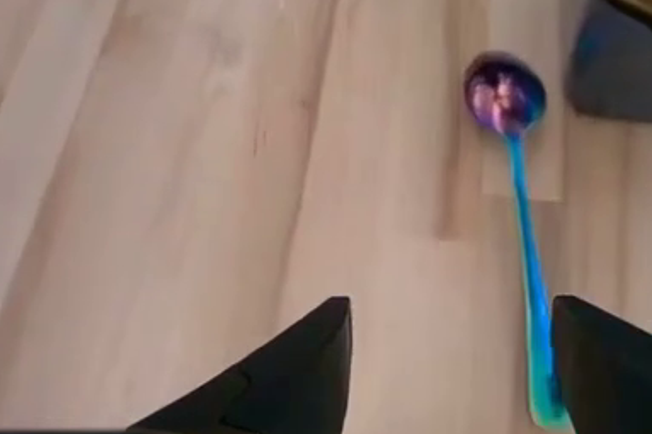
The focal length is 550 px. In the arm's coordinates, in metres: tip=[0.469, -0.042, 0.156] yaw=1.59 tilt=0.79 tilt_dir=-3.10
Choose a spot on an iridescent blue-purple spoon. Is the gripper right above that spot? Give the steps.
Iridescent blue-purple spoon: pixel (523, 235)
Where the gripper would land: (439, 404)
Gap right in the image ~ 0.044 m
Gap up in the image ~ 0.080 m
Image right, in the arm's axes = (cos(yaw), sin(yaw)) = (cos(1.59), sin(1.59)) = (-0.019, 1.000)
Image up, in the arm's axes = (-sin(yaw), cos(yaw)) = (-1.000, -0.019)
Move = gap right * image right + gap up * image up = 0.044 * (-0.019, 1.000) + 0.080 * (-1.000, -0.019) = (-0.081, 0.042) m
New position = tip + move = (0.469, -0.042) + (-0.081, 0.042) = (0.388, 0.000) m
Distance to move = sqrt((-0.081)**2 + 0.042**2) = 0.091 m
Lined up (within 0.02 m)? 0.091 >= 0.02, so no
